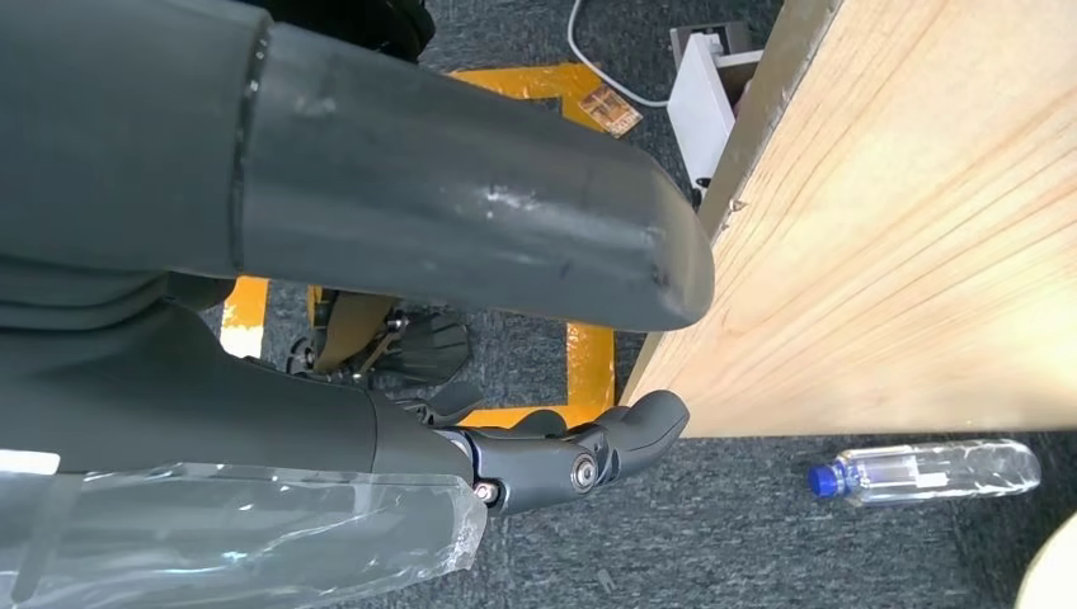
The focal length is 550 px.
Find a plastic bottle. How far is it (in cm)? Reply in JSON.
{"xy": [927, 470], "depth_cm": 55.3}
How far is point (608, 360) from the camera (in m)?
0.65
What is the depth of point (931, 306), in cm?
18.1
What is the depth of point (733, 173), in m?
0.11
